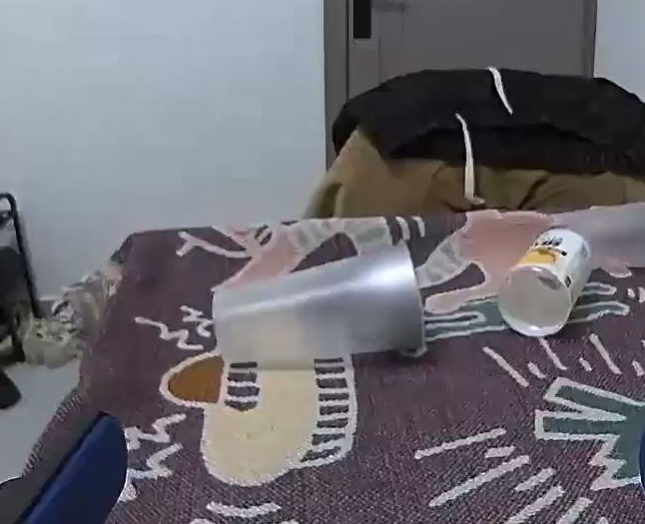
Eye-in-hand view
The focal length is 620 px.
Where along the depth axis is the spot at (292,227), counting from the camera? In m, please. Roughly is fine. 0.62 m
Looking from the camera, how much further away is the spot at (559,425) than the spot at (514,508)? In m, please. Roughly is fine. 0.06 m
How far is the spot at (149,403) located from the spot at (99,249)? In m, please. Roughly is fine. 1.61 m
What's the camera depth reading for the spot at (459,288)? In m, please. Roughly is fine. 0.57 m
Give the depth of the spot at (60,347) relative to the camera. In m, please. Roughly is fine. 1.77 m
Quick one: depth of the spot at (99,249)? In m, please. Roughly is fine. 1.91 m
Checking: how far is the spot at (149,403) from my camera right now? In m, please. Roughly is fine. 0.41 m
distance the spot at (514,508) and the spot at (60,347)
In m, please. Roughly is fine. 1.73 m
